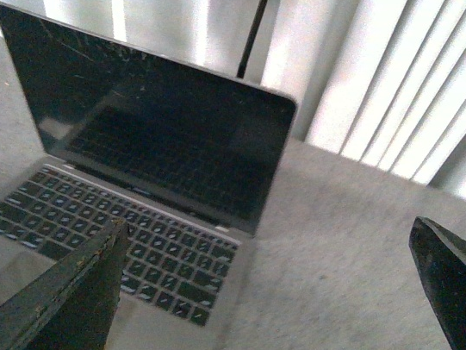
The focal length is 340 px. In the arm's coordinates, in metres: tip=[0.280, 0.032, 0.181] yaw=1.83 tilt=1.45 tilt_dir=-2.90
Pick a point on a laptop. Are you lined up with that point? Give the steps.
Laptop: pixel (143, 168)
Where the gripper would land if lowered straight down: below the image
Offset right in the image ≈ -0.088 m
Offset up in the image ≈ 0.239 m
Image right, in the arm's axes = (cos(yaw), sin(yaw)) = (cos(1.83), sin(1.83)) = (-0.256, 0.967)
Image up, in the arm's axes = (-sin(yaw), cos(yaw)) = (-0.967, -0.256)
Move = offset right × image right + offset up × image up = -0.088 × (-0.256, 0.967) + 0.239 × (-0.967, -0.256) = (-0.209, -0.146) m
Goal = tip + move = (0.280, 0.032) + (-0.209, -0.146) = (0.071, -0.114) m
Distance to move = √((-0.209)² + (-0.146)²) = 0.255 m
Lined up (within 0.02 m)? 0.255 ≥ 0.02, so no
